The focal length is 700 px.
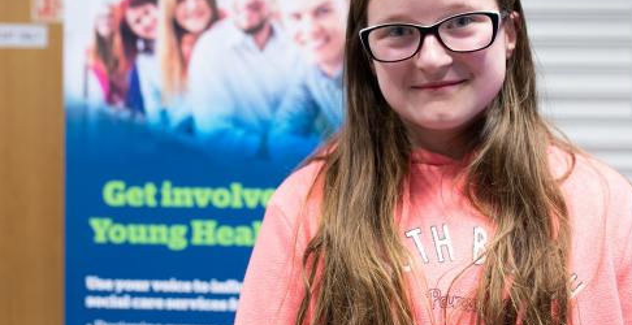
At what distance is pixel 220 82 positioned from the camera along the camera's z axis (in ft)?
8.50

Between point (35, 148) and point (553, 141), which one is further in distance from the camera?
point (35, 148)

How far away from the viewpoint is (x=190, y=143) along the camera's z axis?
2595mm

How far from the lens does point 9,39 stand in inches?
118

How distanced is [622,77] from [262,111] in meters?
1.61

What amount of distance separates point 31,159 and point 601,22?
2.54 meters

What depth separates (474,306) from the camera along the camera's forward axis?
112 cm

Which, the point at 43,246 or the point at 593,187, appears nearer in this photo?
the point at 593,187

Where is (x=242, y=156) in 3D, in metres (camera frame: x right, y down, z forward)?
(-0.27, -0.02, 2.60)

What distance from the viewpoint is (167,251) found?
260 cm

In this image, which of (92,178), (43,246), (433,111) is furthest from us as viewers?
(43,246)

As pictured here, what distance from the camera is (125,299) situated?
2.58 metres

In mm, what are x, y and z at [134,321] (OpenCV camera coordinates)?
(-683, 601, 2585)

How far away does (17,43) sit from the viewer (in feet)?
9.83

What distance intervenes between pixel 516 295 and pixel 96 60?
6.30ft

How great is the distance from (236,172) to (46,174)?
100 cm

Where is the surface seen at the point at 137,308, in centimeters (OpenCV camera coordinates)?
(-67, 55, 259)

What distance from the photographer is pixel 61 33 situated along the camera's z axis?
302cm

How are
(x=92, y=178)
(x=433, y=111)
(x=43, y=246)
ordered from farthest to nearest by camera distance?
(x=43, y=246) > (x=92, y=178) > (x=433, y=111)

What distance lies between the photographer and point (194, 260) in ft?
8.52

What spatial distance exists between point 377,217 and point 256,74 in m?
1.49

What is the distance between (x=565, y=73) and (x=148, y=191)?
1.85 meters

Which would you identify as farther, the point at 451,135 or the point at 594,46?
the point at 594,46
